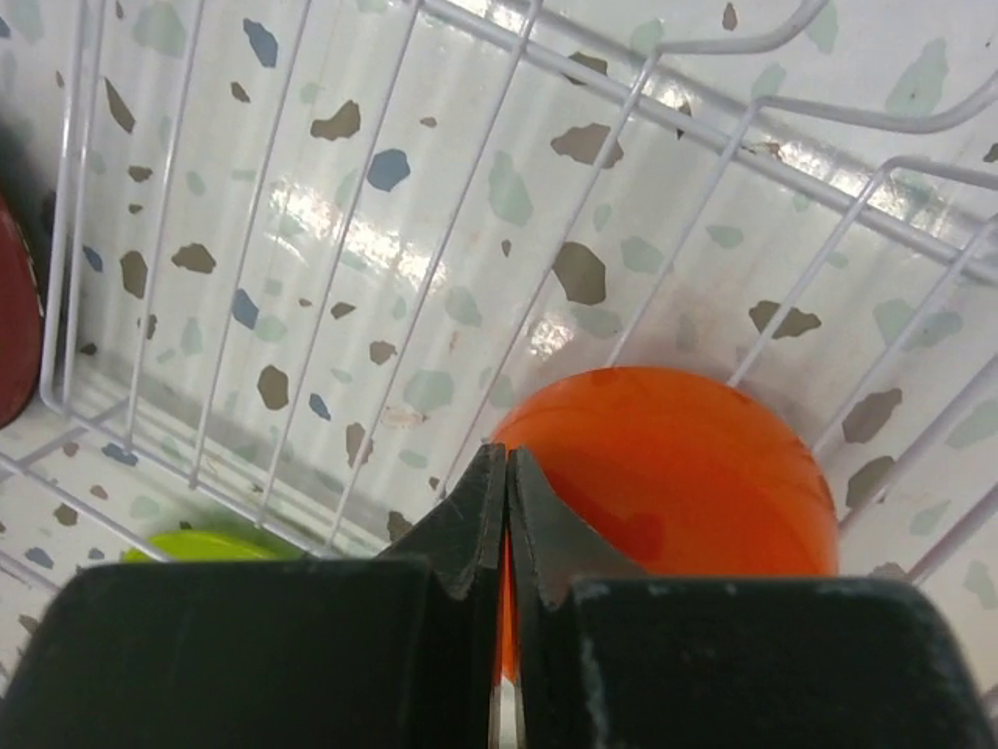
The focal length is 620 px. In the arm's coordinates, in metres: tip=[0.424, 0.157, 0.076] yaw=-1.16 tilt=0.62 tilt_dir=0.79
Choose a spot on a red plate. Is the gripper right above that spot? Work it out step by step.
Red plate: pixel (19, 292)
Where the gripper would land: (556, 381)
Gap right in the picture ≈ -0.210 m
Gap up in the picture ≈ 0.026 m
Picture right, in the arm's axes = (cos(yaw), sin(yaw)) = (cos(-1.16), sin(-1.16)) = (0.399, -0.917)
Picture up, in the arm's axes = (-sin(yaw), cos(yaw)) = (0.917, 0.399)
Move = gap right × picture right + gap up × picture up = -0.210 × (0.399, -0.917) + 0.026 × (0.917, 0.399) = (-0.060, 0.203) m
Goal = tip + move = (0.424, 0.157) + (-0.060, 0.203) = (0.364, 0.360) m
Length of the move = √((-0.060)² + 0.203²) = 0.212 m
Lined up (within 0.02 m)? 0.212 ≥ 0.02, so no
